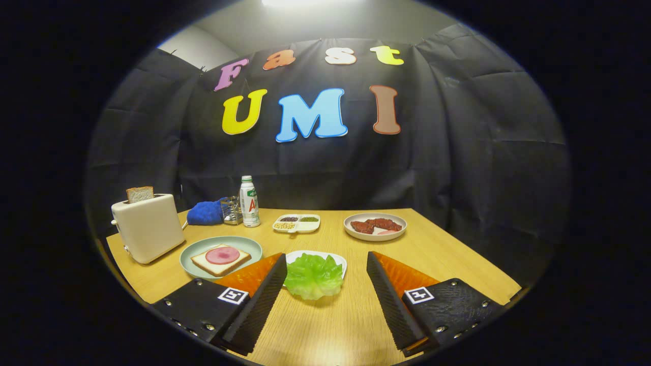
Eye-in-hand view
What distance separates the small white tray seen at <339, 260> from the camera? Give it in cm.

About 34.2 cm.

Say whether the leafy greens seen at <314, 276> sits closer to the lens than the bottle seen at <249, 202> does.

Yes.

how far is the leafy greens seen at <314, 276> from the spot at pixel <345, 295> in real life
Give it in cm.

About 6.9 cm.

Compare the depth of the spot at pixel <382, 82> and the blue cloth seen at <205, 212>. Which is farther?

The spot at pixel <382, 82> sits farther back.

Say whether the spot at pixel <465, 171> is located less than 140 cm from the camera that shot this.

Yes.

